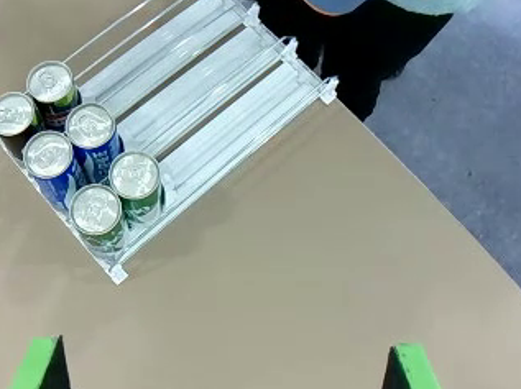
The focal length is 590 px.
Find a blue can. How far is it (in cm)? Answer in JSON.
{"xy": [91, 125], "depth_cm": 59.8}
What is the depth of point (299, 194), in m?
0.737
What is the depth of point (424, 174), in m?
1.737
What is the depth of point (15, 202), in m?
0.713
